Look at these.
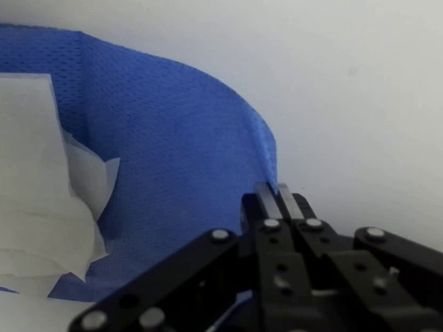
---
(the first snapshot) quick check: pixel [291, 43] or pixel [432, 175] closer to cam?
That's pixel [291, 43].
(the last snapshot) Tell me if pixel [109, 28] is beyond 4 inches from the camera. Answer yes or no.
Yes
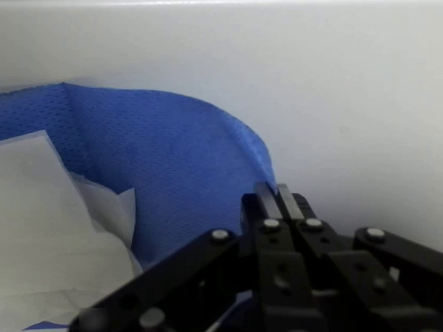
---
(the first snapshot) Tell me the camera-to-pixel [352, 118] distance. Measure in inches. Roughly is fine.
Close to 8 inches.
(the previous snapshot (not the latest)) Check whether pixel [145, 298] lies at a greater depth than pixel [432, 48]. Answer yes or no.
No
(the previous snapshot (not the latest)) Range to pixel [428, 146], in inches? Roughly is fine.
I'd estimate 9 inches.
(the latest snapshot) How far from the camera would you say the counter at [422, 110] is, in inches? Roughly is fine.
Close to 9 inches.
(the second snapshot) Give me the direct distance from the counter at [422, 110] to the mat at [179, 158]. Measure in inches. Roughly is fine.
Roughly 6 inches.
